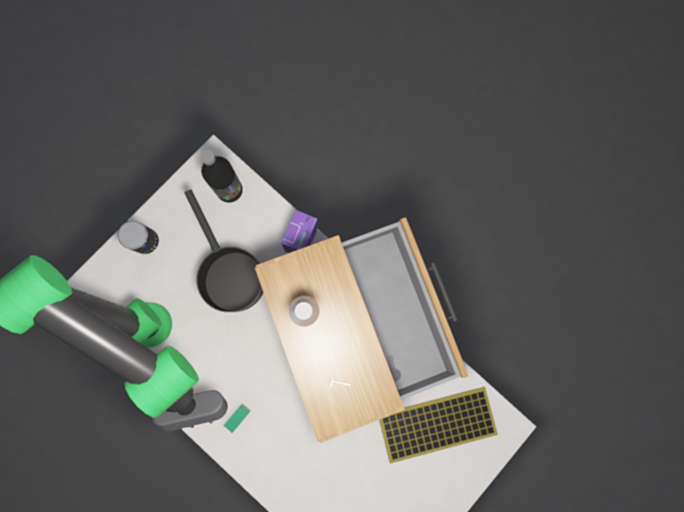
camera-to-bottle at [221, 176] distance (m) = 1.25
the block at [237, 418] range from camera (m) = 1.35
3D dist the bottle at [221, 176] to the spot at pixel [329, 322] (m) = 0.45
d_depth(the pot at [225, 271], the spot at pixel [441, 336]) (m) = 0.30
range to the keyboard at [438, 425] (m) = 1.40
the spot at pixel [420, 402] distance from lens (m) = 1.41
